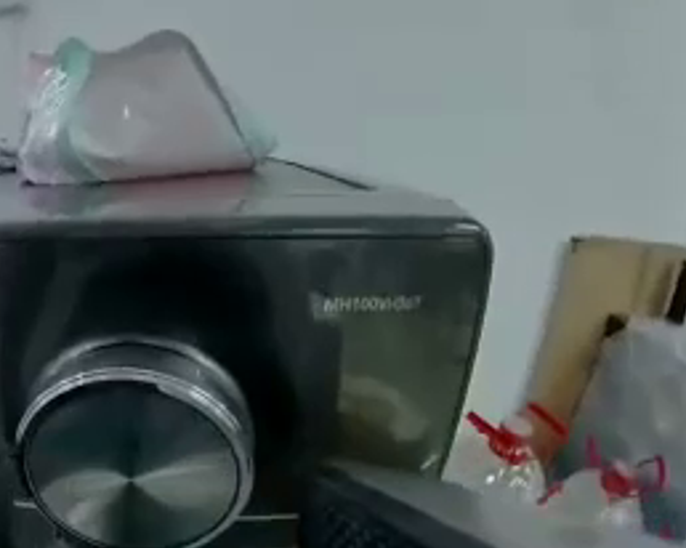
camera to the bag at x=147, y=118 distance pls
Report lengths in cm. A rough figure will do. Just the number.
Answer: 20
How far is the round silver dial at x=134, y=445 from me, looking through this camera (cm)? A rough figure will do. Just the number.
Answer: 8
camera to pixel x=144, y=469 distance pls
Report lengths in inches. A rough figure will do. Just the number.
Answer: 3
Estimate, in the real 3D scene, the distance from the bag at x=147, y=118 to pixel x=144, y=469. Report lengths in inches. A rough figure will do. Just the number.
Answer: 8
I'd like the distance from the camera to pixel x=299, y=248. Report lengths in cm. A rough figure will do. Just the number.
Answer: 10
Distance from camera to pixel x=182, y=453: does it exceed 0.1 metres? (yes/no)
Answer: no
